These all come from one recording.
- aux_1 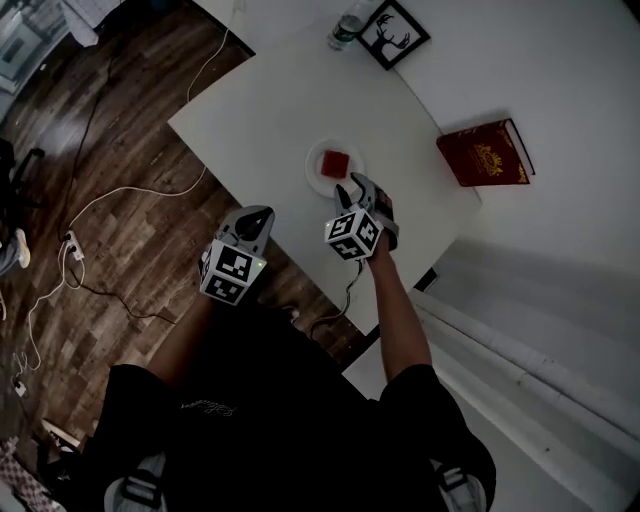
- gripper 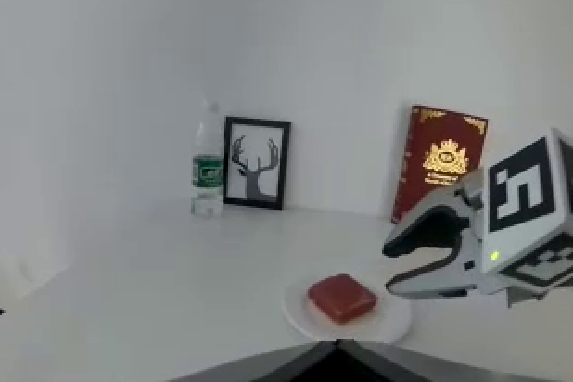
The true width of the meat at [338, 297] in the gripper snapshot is 2.6 in.
